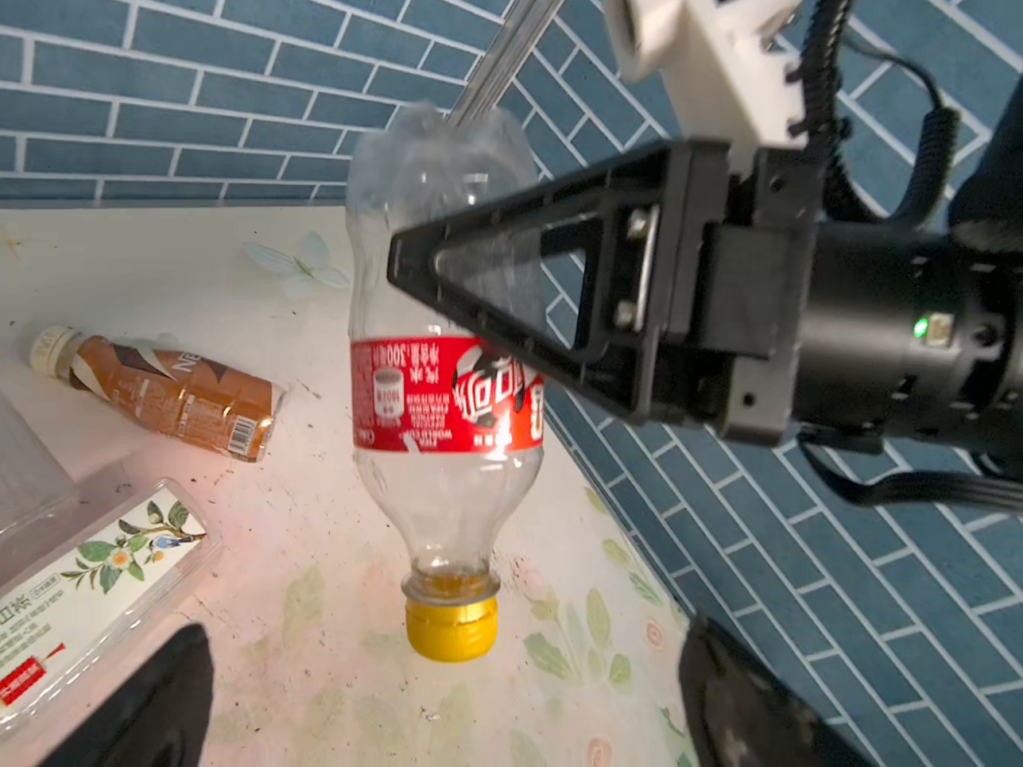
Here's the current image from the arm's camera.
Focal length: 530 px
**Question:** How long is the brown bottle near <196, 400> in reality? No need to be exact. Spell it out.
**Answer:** One hundred sixty-eight millimetres.

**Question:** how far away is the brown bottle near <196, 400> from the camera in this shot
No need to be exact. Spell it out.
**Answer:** Three hundred seventy-three millimetres.

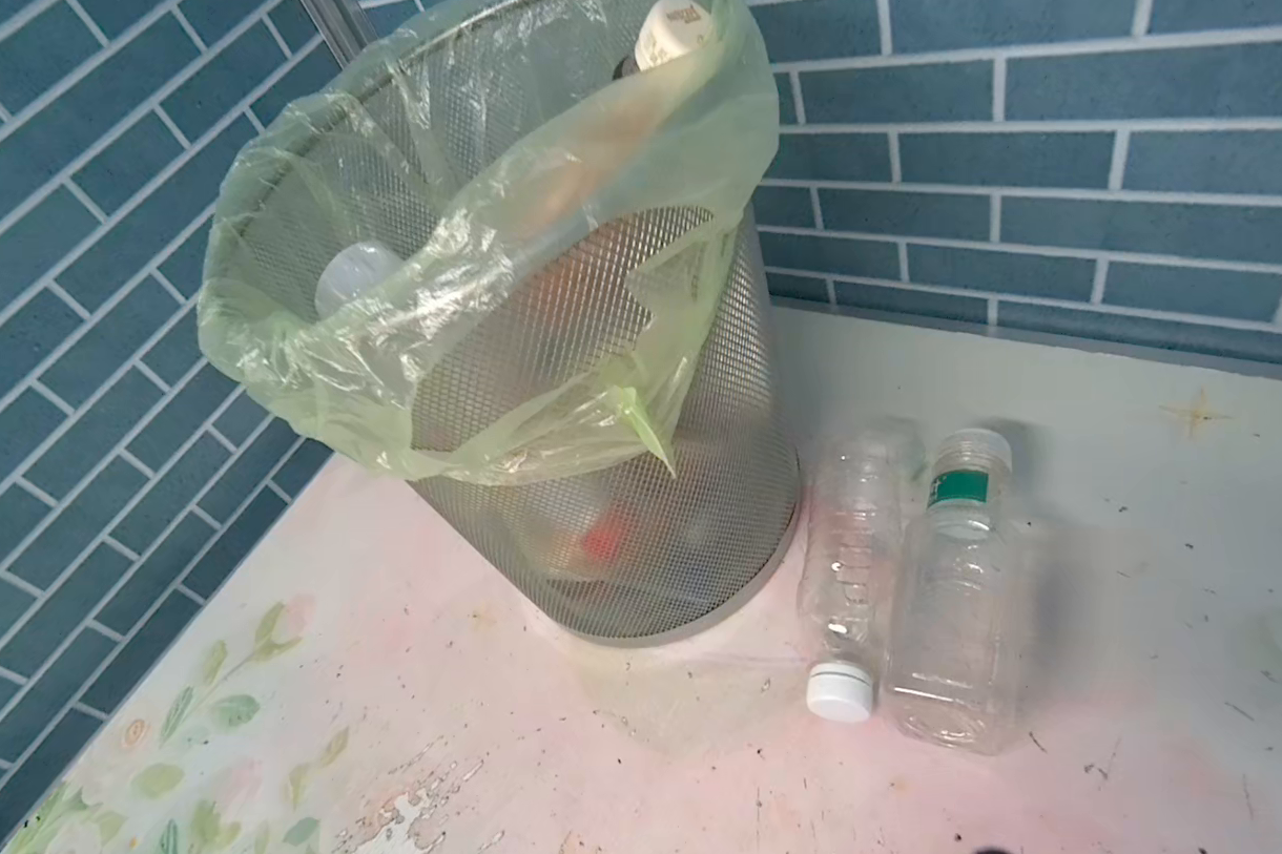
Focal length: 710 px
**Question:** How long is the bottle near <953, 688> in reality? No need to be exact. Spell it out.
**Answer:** One hundred sixty-three millimetres.

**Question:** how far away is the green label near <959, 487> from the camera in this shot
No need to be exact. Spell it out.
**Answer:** Three hundred ninety-three millimetres.

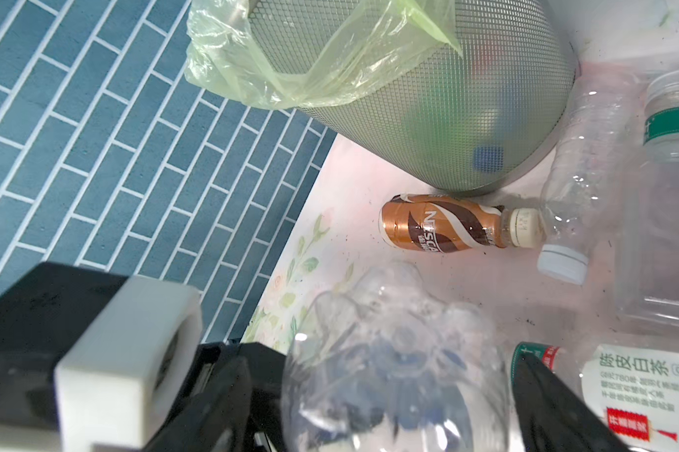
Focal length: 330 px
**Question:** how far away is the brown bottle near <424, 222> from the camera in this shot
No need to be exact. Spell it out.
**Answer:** Three hundred twenty-three millimetres.

